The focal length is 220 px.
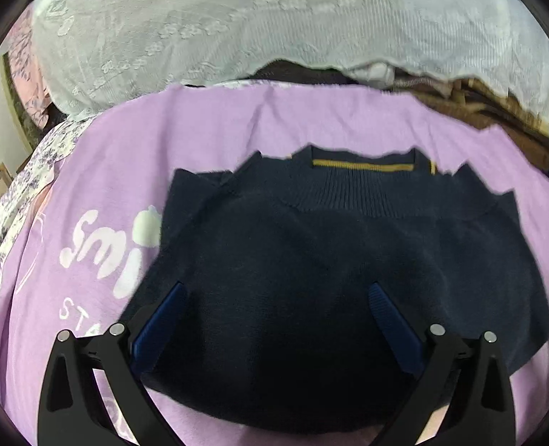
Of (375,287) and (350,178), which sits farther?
(350,178)

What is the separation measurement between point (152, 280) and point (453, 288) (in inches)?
7.93

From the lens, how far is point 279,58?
0.376 meters

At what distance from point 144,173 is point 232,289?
15.9 centimetres

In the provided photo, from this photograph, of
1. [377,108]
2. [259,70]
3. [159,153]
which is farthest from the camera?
[259,70]

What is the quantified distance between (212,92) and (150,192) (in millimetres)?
223

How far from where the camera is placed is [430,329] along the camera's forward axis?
6.2 cm

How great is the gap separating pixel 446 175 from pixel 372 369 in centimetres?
19.9

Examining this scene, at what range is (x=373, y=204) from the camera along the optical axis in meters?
0.163

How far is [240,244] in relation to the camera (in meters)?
0.150

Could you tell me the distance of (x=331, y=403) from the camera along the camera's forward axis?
0.080 m

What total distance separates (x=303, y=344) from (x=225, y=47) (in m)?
0.529

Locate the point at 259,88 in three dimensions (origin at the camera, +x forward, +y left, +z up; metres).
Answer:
(0.300, 0.024, 0.211)

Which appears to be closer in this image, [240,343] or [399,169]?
[240,343]

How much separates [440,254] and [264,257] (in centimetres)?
12.7

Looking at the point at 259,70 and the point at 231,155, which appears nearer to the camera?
the point at 231,155

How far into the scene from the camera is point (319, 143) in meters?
0.228

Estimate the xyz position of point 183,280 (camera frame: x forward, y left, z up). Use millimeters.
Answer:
(130, 59, -37)

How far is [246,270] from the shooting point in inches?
5.31

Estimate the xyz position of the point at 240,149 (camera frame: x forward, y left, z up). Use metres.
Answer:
(0.231, 0.037, 0.081)

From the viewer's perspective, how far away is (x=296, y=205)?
172 millimetres

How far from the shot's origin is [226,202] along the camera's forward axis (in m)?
0.175

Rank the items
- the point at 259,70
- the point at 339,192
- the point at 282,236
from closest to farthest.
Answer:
1. the point at 282,236
2. the point at 339,192
3. the point at 259,70
